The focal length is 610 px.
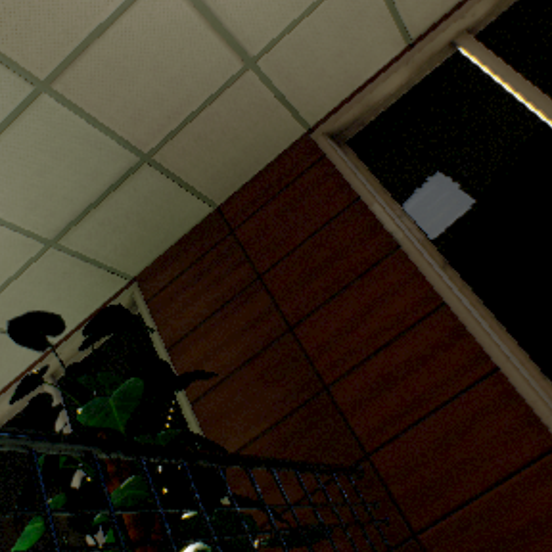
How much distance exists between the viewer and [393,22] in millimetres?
4470

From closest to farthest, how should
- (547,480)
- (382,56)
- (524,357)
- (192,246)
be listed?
(547,480), (524,357), (382,56), (192,246)

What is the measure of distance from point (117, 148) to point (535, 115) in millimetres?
2899

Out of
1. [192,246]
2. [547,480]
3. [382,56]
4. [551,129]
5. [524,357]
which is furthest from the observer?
[192,246]

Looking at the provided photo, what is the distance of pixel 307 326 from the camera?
4496 mm

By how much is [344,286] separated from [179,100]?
1.74m

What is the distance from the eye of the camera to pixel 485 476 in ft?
12.3

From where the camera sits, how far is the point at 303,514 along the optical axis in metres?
4.15

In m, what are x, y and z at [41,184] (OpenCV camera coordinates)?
(-1.62, -0.64, 4.03)

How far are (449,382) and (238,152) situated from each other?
224cm

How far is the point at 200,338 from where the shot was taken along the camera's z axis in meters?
4.88

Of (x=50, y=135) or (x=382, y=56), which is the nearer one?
(x=50, y=135)

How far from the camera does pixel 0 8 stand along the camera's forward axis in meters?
2.98

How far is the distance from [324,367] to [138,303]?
5.88 feet

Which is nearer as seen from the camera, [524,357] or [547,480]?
[547,480]

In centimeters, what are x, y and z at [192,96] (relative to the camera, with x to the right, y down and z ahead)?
(-58, -124, 408)

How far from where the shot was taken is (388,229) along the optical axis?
4.40 meters

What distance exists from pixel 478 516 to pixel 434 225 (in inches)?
73.5

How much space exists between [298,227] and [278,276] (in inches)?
16.3

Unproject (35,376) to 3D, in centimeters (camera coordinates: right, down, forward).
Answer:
(-152, 62, 377)

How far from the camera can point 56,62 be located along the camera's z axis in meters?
3.38

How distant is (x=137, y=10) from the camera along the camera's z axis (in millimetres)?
3377

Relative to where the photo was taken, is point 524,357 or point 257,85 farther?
point 257,85
